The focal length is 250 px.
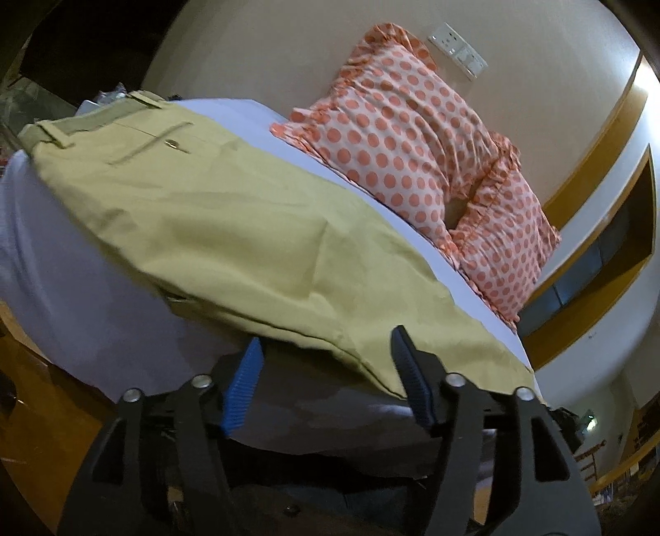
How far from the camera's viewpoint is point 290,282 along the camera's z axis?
0.475 feet

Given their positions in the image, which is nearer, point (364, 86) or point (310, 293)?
point (310, 293)

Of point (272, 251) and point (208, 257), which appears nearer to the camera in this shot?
point (208, 257)

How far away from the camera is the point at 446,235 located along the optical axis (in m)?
0.586

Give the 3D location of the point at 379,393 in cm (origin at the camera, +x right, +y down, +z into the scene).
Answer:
(3.4, 8.1, 14.9)

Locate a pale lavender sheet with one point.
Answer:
(74, 264)

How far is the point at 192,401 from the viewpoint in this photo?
0.203 feet

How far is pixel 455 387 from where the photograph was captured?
0.067m

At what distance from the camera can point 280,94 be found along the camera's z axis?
21.01 inches

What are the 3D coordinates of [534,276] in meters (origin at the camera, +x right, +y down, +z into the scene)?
(0.669, 0.020, 0.616)

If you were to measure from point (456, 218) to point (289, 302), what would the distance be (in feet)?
2.299

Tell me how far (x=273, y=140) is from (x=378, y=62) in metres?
0.339

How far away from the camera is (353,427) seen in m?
0.176

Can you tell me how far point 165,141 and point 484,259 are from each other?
696 mm

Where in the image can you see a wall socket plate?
[456, 50]

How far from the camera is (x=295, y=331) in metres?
0.110

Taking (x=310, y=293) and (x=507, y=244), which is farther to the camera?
(x=507, y=244)

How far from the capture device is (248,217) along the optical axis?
14.2 centimetres

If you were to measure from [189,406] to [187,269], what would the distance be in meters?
0.058
